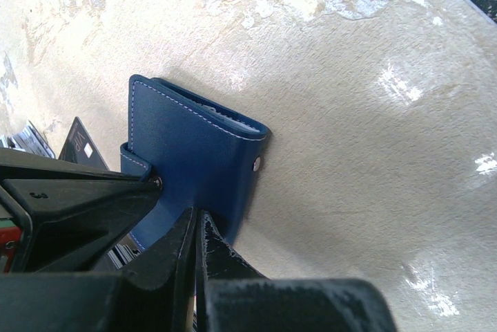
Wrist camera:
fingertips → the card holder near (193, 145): 3.6 cm.
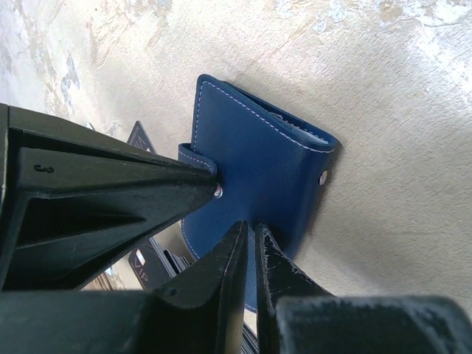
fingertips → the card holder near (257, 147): 4.0 cm.
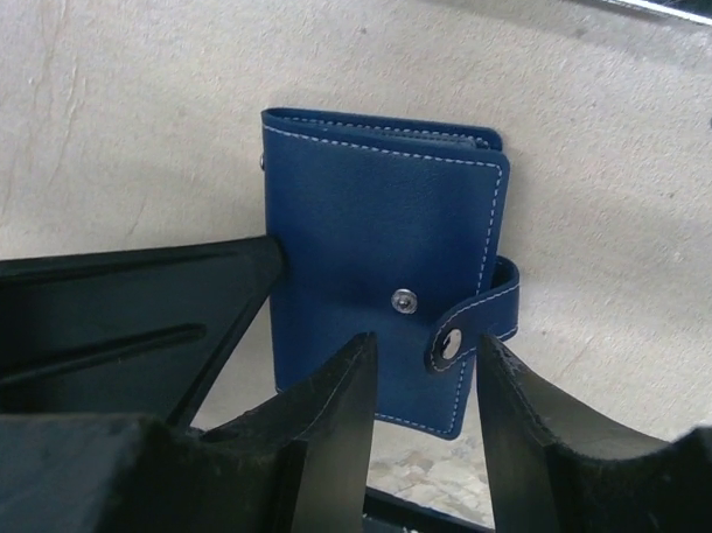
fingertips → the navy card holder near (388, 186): 4.9 cm.
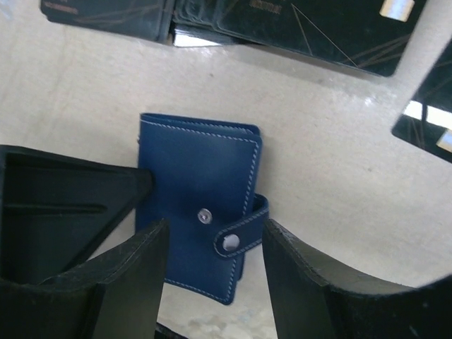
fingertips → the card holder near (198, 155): 4.2 cm.
